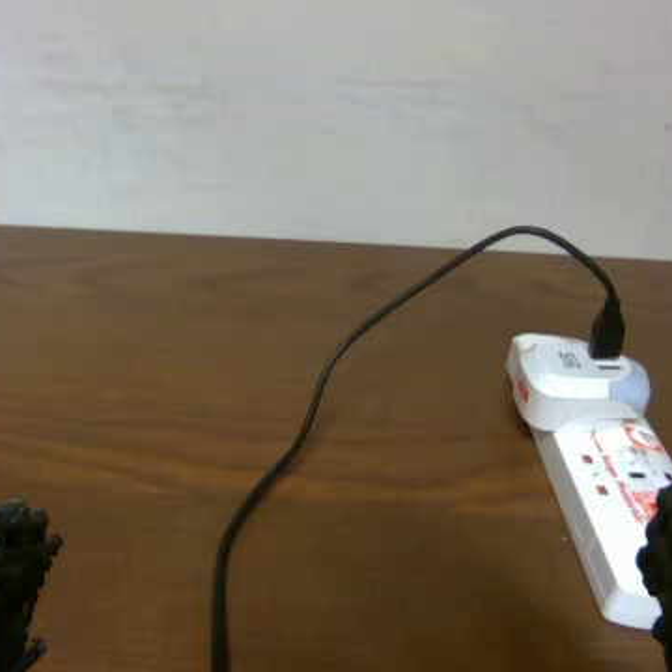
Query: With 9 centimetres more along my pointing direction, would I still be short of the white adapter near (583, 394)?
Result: Yep
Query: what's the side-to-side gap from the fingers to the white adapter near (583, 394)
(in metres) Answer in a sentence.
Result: The lateral move that lines the hand up with the white adapter near (583, 394) is 0.137 metres to the right.
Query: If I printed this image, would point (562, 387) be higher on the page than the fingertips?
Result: Yep.
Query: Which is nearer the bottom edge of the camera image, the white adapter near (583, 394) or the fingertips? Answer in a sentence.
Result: The fingertips are nearer the bottom of the camera image than the white adapter near (583, 394).
